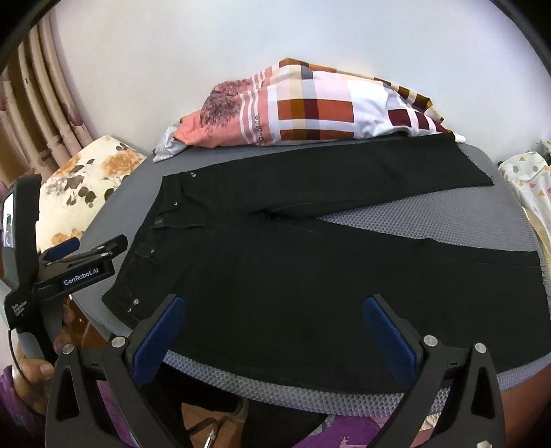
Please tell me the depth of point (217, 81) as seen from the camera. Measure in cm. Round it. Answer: 49 cm.
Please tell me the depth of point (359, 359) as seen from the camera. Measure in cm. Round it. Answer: 17 cm.
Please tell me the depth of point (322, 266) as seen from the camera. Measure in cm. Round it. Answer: 24 cm.
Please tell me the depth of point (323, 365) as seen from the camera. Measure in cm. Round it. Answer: 17 cm.
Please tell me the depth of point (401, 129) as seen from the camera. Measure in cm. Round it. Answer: 38 cm.
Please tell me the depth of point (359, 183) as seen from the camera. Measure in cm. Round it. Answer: 32 cm.
